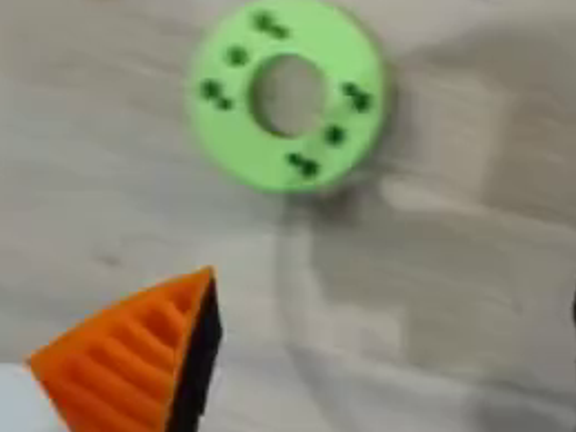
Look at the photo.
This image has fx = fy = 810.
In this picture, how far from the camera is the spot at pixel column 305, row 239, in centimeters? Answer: 40.1
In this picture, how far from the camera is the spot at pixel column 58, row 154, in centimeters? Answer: 41.5
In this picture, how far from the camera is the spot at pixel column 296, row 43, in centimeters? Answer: 36.9
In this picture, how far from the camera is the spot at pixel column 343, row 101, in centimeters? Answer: 36.9
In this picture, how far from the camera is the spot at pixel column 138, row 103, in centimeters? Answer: 40.5
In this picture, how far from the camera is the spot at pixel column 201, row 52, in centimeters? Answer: 37.7
